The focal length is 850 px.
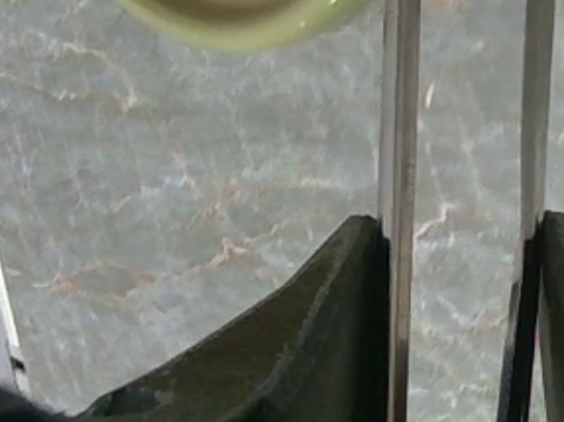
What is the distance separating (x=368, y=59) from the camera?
256 mm

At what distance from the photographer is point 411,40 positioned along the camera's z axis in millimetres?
239

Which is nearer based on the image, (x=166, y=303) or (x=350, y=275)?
(x=350, y=275)

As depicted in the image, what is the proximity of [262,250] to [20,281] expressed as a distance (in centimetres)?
17.9

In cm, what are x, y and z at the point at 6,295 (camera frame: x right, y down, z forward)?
(-13.7, 4.2, 48.1)

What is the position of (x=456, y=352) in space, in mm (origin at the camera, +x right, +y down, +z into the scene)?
(58, 47, 279)

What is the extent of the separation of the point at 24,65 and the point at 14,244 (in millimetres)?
102

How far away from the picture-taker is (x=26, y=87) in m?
0.386

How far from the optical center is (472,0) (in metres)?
0.223

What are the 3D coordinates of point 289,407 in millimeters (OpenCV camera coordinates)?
(1, 17, 75)

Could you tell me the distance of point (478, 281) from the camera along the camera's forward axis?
261mm

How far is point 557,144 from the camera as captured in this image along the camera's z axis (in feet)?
0.730

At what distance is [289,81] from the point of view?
0.282 m

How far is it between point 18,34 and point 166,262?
0.112 metres

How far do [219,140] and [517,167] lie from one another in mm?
121

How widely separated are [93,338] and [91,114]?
0.397 ft

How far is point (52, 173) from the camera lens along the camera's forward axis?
399 millimetres

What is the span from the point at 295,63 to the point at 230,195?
6.7 cm

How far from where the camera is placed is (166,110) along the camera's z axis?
1.084 feet
